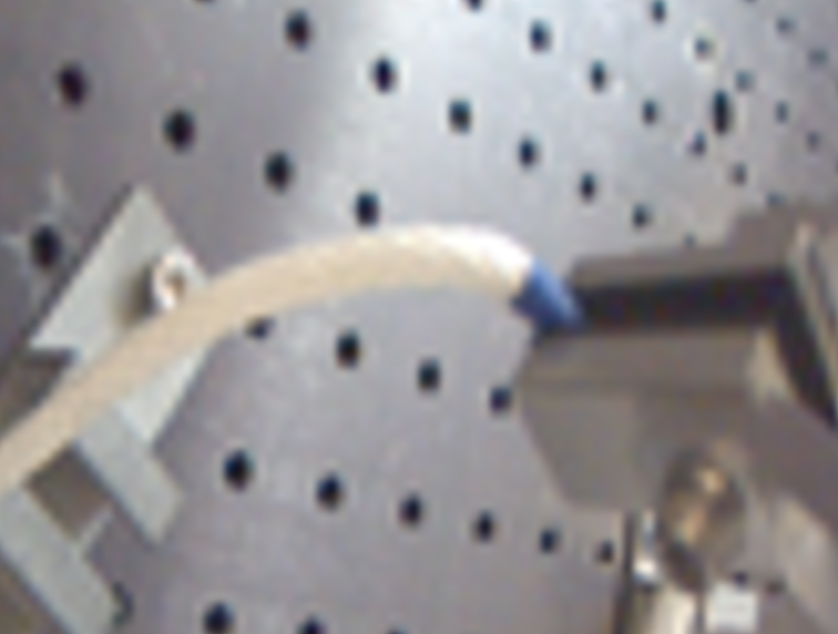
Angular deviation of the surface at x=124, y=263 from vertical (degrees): 87°
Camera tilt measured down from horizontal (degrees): 49°
